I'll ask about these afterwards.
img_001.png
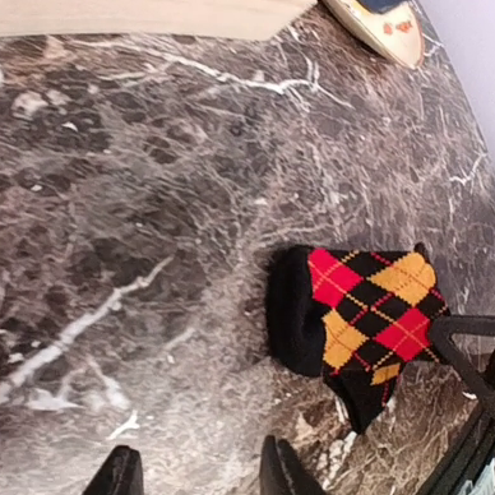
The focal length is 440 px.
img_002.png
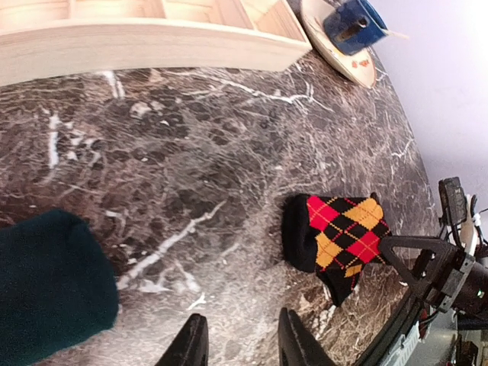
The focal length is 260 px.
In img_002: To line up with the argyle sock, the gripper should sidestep right.
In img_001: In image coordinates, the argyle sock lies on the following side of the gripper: right.
